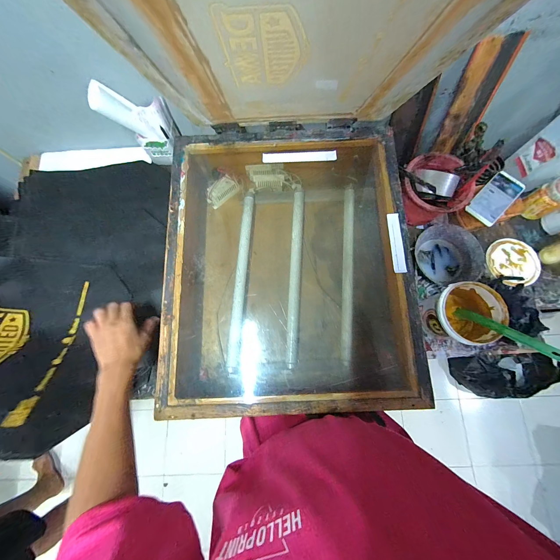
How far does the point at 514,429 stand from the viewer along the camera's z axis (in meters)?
1.195

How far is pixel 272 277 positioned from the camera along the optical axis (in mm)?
627

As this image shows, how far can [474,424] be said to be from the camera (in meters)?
1.214

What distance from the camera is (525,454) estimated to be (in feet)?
3.768

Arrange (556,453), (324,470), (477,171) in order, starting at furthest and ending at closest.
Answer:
(556,453) → (477,171) → (324,470)

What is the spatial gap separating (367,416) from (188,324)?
42.6 centimetres

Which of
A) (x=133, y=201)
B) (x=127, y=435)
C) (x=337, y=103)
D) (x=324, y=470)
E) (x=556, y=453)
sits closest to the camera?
(x=324, y=470)

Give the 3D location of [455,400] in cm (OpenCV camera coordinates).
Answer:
(88.4, 61.0, 125.0)

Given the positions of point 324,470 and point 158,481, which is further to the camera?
point 158,481

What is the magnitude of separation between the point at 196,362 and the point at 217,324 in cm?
9.7

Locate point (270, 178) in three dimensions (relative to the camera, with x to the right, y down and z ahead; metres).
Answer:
(-0.025, -0.262, 0.640)

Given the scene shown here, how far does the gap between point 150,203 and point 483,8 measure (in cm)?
68.8

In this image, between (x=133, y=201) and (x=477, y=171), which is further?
(x=133, y=201)

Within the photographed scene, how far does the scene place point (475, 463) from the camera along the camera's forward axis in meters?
1.144

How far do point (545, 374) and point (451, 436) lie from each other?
48.0 centimetres

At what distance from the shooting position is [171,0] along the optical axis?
0.207 m

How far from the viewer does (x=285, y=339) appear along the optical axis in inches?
21.94

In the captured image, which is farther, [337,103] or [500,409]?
[500,409]

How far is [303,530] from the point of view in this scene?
0.184 meters

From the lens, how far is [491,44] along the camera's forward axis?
1.627ft

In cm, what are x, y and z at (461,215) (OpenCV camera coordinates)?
(48.6, -17.2, 66.3)

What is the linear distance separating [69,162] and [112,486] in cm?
88.2

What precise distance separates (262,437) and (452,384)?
1.220 metres
